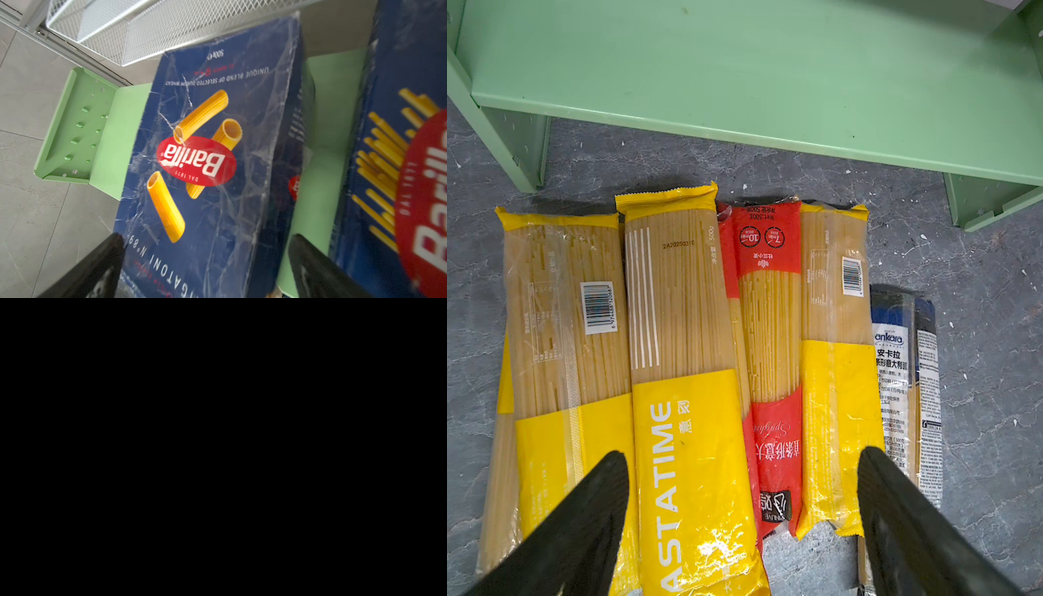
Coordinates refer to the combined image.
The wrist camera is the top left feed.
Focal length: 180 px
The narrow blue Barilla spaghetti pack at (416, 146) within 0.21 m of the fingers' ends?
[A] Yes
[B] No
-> [A]
